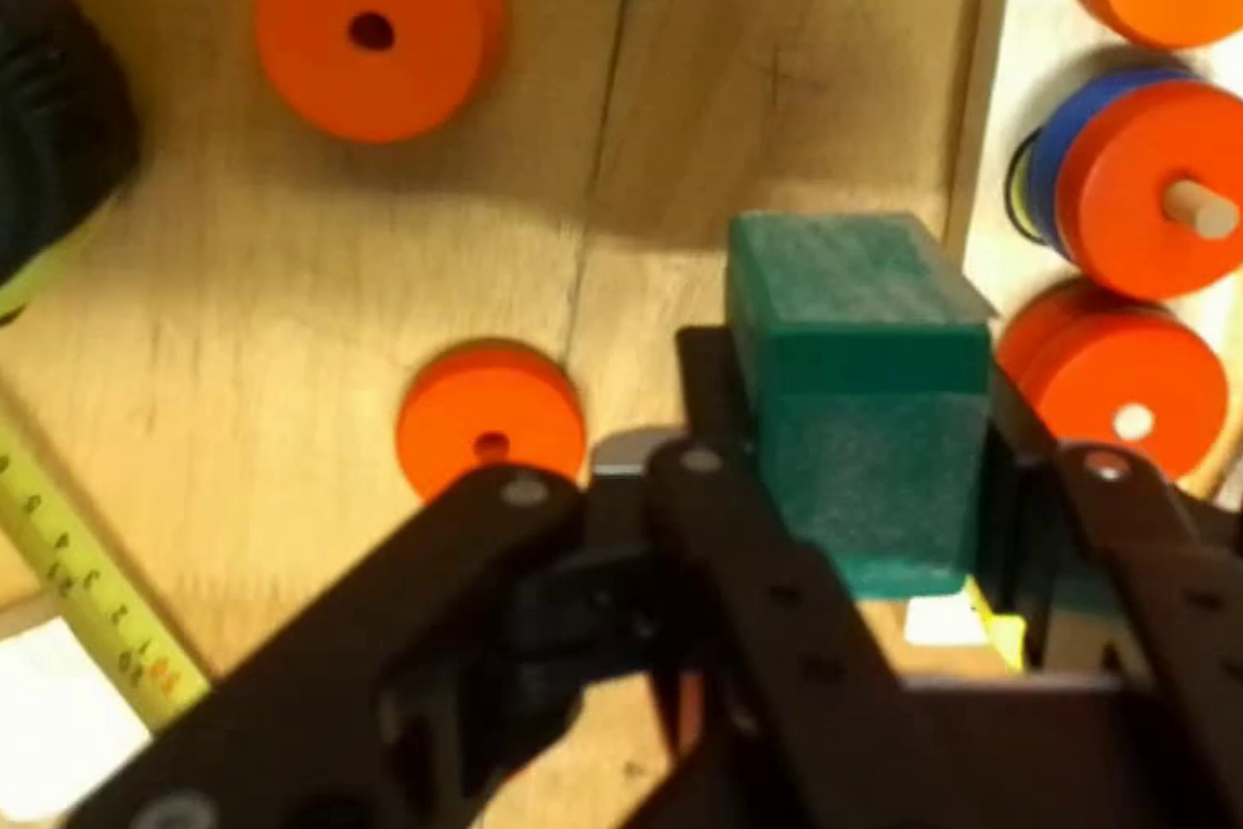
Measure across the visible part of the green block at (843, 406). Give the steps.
Physical span ≈ 2.8 cm
Endpoints: (750, 406), (991, 406)
Span in pixels = 991 − 750 = 241 px
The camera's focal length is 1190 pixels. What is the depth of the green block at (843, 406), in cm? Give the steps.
Depth = focal length × physical span / span in pixels = 1190 × 2.8 / 241 = 13.8 cm
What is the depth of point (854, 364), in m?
0.140
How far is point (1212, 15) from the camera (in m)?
0.199
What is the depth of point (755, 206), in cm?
22.8
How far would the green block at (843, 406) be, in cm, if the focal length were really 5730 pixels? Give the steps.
Depth = focal length × physical span / span in pixels = 5730 × 2.8 / 241 = 66.6 cm
